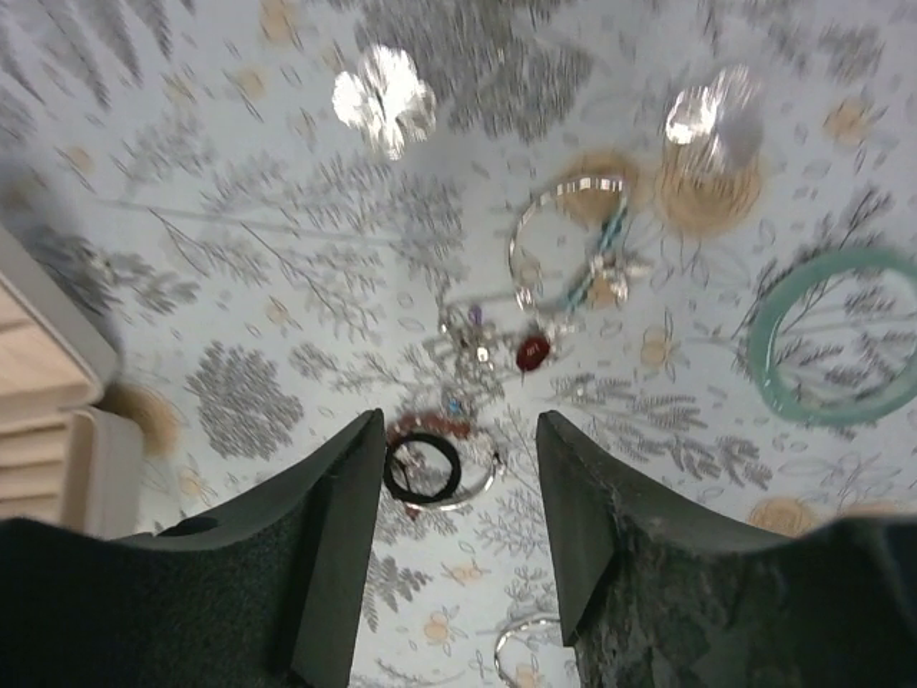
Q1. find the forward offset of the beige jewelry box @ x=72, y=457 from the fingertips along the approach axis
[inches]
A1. 1.8 inches

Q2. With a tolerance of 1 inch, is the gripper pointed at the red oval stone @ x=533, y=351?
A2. no

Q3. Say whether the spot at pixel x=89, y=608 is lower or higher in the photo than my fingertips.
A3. lower

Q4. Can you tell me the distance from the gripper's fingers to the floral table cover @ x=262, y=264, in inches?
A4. 5.8 inches

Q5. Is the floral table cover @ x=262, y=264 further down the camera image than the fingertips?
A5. no

